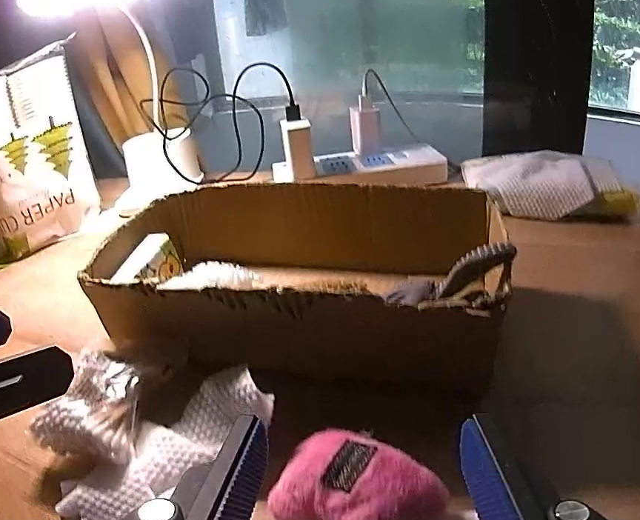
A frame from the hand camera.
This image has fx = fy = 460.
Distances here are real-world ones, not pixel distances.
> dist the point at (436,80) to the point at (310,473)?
Straight line: 0.555 m.
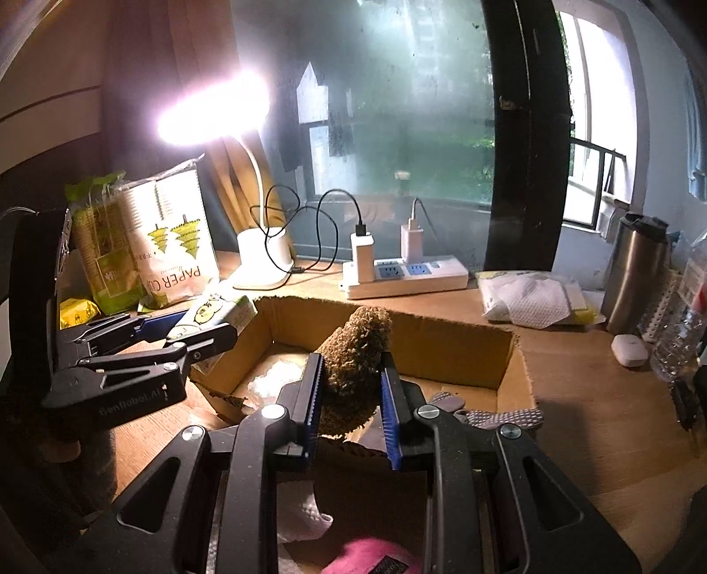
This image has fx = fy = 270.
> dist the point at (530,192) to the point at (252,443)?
Straight line: 0.515 m.
